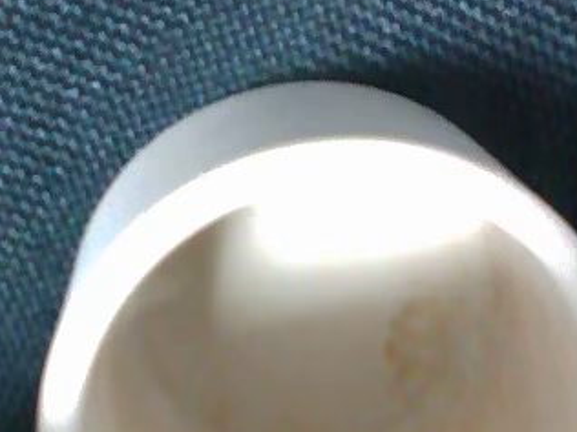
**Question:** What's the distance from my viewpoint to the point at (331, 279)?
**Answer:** The scene depth at the point at (331, 279) is 130 mm.

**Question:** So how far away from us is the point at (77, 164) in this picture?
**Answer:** The point at (77, 164) is at a depth of 126 mm.

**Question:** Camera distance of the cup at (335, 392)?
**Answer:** The distance from the camera to the cup at (335, 392) is 133 mm.

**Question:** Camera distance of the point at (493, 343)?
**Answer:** The point at (493, 343) lies at roughly 126 mm from the camera.

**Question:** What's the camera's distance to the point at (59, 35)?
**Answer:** Seen from the camera, the point at (59, 35) lies at a depth of 122 mm.

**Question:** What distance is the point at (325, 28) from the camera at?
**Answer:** The point at (325, 28) lies at roughly 123 mm from the camera.

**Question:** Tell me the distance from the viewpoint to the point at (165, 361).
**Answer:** The point at (165, 361) lies at roughly 130 mm from the camera.

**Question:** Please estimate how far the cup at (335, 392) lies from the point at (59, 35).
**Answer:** The vector from the cup at (335, 392) to the point at (59, 35) has a length of 53 mm.

